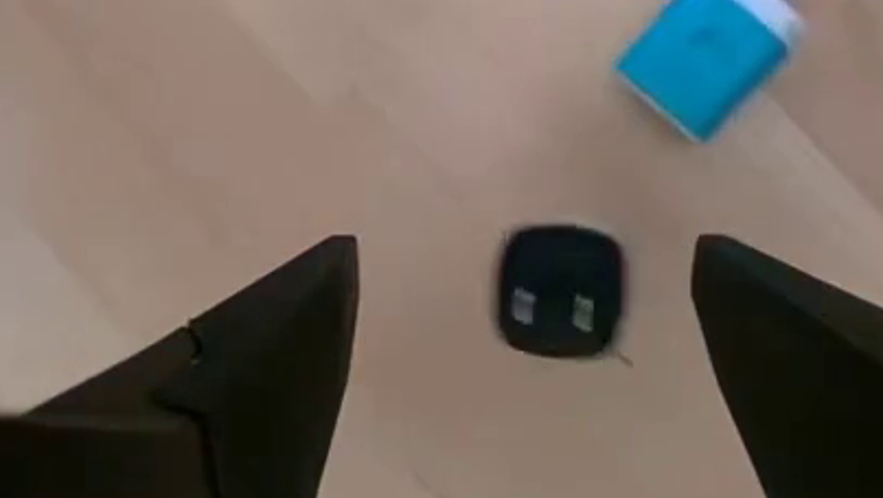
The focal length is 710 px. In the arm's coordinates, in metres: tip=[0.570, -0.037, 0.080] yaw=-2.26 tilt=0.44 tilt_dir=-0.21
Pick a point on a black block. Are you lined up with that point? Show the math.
Black block: pixel (559, 290)
Going straight down, the gripper lands at: (563, 235)
Offset right in the picture ≈ -0.001 m
Offset up in the picture ≈ -0.011 m
Picture right, in the arm's axes = (cos(yaw), sin(yaw)) = (cos(-2.26), sin(-2.26)) = (-0.636, -0.772)
Picture up, in the arm's axes = (-sin(yaw), cos(yaw)) = (0.772, -0.636)
Move = offset right × picture right + offset up × picture up = -0.001 × (-0.636, -0.772) + (-0.011) × (0.772, -0.636) = (-0.008, 0.008) m
Goal = tip + move = (0.570, -0.037) + (-0.008, 0.008) = (0.562, -0.029) m
Distance to move = √((-0.008)² + 0.008²) = 0.011 m
Lined up (within 0.02 m)? 0.011 < 0.02, so yes
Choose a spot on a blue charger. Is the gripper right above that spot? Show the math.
Blue charger: pixel (706, 47)
Going straight down, the gripper lands at: (563, 235)
Offset right in the picture ≈ 0.030 m
Offset up in the picture ≈ 0.042 m
Picture right, in the arm's axes = (cos(yaw), sin(yaw)) = (cos(-2.26), sin(-2.26)) = (-0.636, -0.772)
Picture up, in the arm's axes = (-sin(yaw), cos(yaw)) = (0.772, -0.636)
Move = offset right × picture right + offset up × picture up = 0.030 × (-0.636, -0.772) + 0.042 × (0.772, -0.636) = (0.013, -0.050) m
Goal = tip + move = (0.570, -0.037) + (0.013, -0.050) = (0.583, -0.087) m
Distance to move = √(0.013² + (-0.050)²) = 0.052 m
Lined up (within 0.02 m)? 0.052 ≥ 0.02, so no
